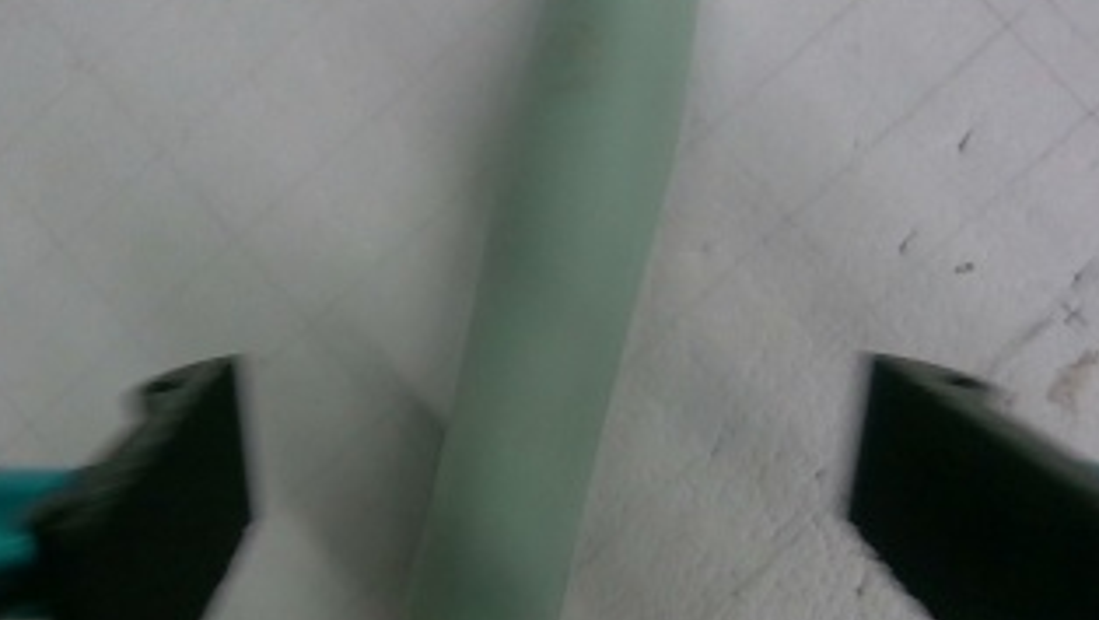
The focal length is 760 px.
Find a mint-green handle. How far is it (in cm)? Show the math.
Location: (607, 92)
Endpoints: (480, 283), (626, 319)
Apparent size = sqrt((626 - 480)**2 + (319 - 283)**2) = 150 px
Physical size ~ 2.1 cm
Distance from the camera = focal length * physical size / apparent size = 760 * 2.1 / 150 = 10.6 cm
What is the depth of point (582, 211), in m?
0.101
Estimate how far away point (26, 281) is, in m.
0.129
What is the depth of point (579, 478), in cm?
10.4
